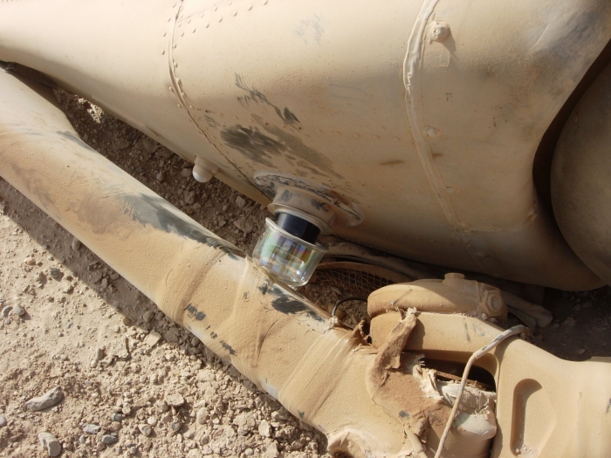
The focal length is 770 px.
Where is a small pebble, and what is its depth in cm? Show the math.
Position in the image: (45, 399)
Edges: (26, 408), (63, 392)
Size in pixels = sqrt((63 - 26)**2 + (408 - 392)**2) = 40 px
Physical size ~ 5.8 cm
Depth = focal length * physical size / size in pixels = 770 * 5.8 / 40 = 111.7 cm
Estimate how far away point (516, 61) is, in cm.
76.8
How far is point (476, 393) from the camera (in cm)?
87.9
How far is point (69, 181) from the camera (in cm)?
107.6
